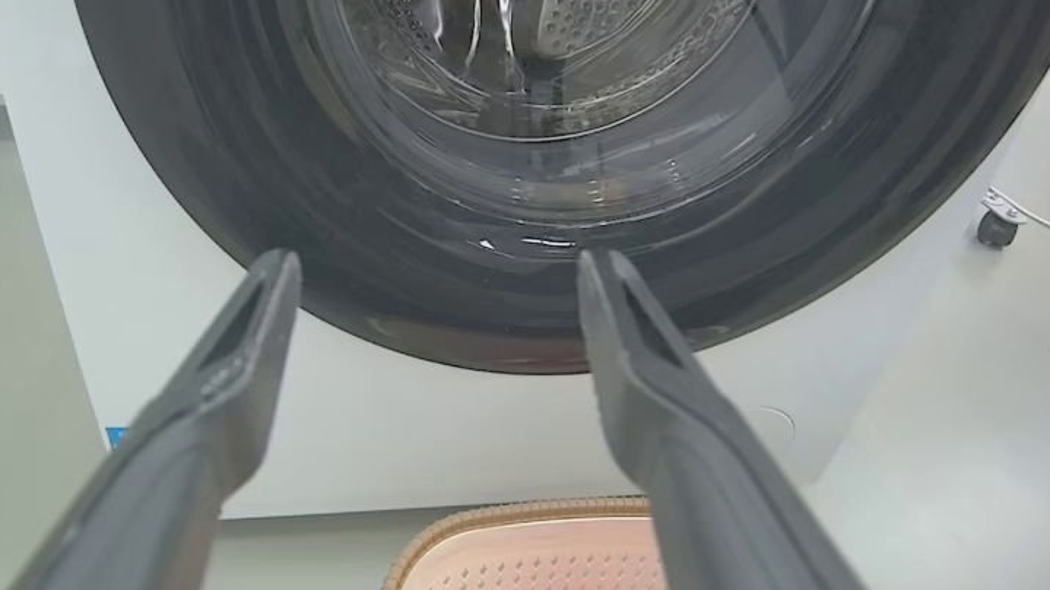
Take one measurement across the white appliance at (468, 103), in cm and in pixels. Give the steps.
Real size ≈ 55.4 cm
Opposite edges: (9, 103), (1022, 103)
Size in the image = 1022 - 9 = 1013 px
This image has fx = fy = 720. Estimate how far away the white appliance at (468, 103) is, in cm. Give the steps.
Distance from the camera = focal length × real size / size in the image = 720 × 55.4 / 1013 = 39.4 cm
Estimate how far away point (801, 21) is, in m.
0.408
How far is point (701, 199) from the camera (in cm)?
43.7
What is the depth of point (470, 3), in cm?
40.8
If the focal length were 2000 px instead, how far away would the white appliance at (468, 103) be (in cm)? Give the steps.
Distance from the camera = focal length × real size / size in the image = 2000 × 55.4 / 1013 = 109.4 cm
